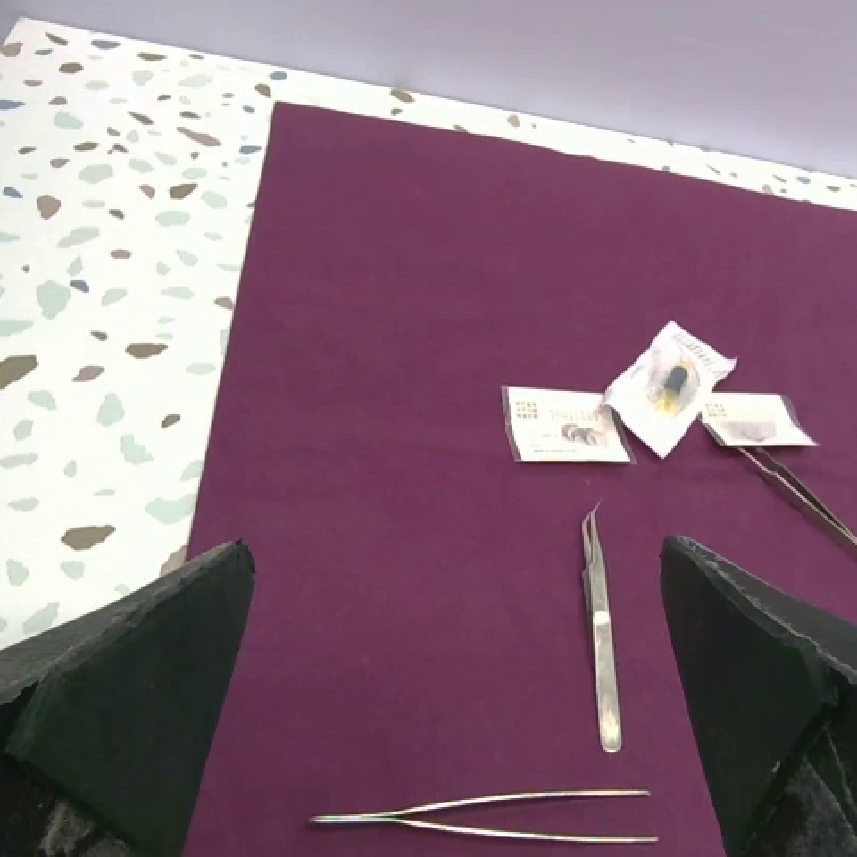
Query: Would the gripper still be short of the small white packet @ 659,393 after advancing 400 millimeters in the direction it points?
Result: no
Query: How much distance separates the camera from the thin pointed metal instrument @ 399,816? In mm, please. Leave out the unit.
Result: 256
Query: How far is the big plum-purple square sheet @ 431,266 from my fingertips? In mm, please. Leave out the unit.
Result: 323
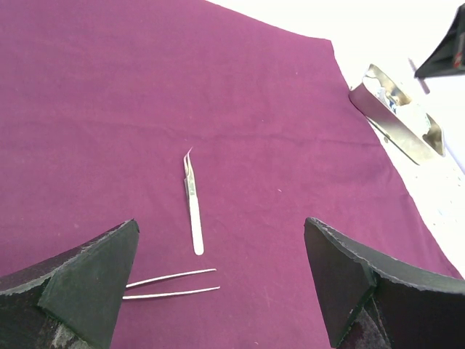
Query: Would the gripper still be short of the thin pointed metal instrument @ 189,182 after advancing 90 millimeters in the direction it points?
Result: yes
Query: How much distance separates the camera from the big plum-purple square sheet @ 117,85? In mm, please. Leave out the unit.
Result: 326
